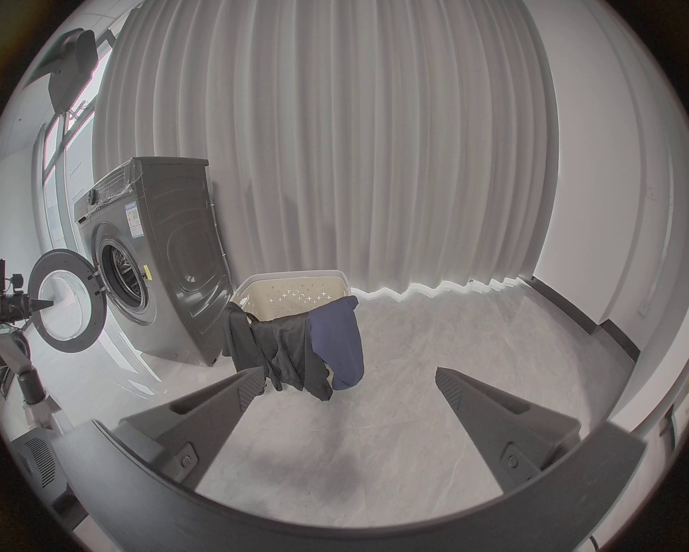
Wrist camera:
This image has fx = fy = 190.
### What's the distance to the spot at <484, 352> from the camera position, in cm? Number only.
70.3

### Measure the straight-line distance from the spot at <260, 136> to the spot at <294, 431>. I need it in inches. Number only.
48.1

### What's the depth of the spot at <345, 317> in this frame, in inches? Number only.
18.5

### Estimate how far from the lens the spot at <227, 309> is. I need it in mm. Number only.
470

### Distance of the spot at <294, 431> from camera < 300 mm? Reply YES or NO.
NO

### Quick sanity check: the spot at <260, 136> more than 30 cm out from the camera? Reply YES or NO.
YES

